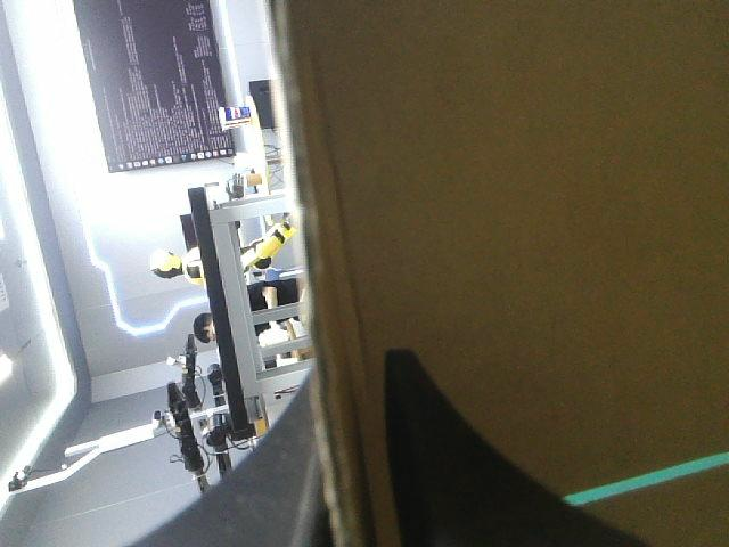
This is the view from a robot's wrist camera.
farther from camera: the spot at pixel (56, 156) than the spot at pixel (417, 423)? yep
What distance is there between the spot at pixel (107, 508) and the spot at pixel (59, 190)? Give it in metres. approx. 2.07 metres
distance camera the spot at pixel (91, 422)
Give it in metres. approx. 3.66 metres
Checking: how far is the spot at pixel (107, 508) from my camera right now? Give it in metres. approx. 2.94 metres
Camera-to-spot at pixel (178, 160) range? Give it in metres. approx. 4.01 metres
